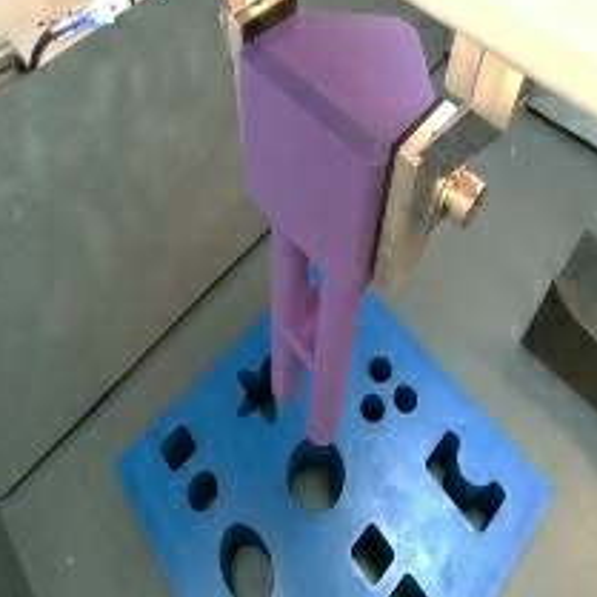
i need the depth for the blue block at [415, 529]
Approx. 12.1 inches
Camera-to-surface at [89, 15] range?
Approx. 22.0 inches
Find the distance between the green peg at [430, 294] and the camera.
No green peg in this image
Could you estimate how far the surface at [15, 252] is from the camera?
Approx. 13.9 inches
